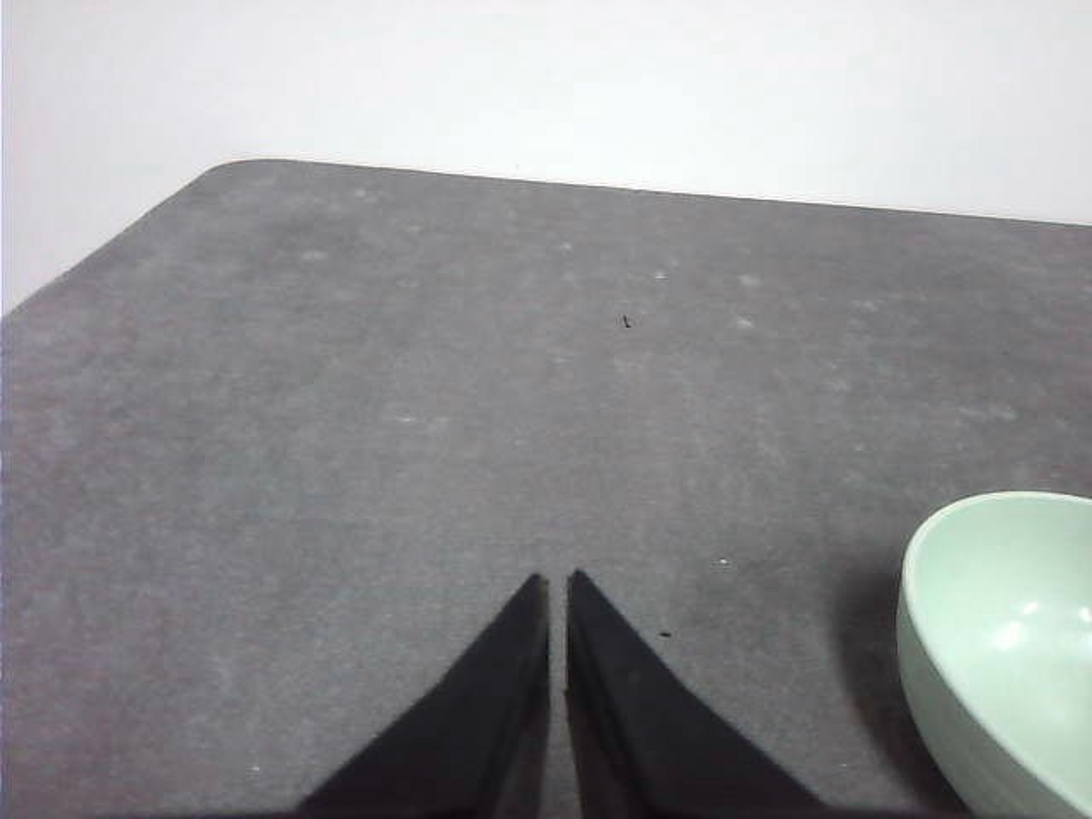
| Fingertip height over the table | 12 centimetres |
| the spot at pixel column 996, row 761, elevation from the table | 5 centimetres |
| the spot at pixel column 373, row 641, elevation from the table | 0 centimetres |
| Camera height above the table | 21 centimetres |
